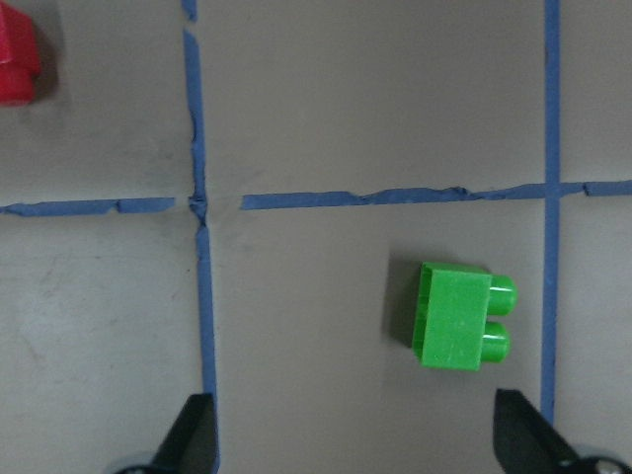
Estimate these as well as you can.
Give me the fingertip distance to the green block.
0.148 m
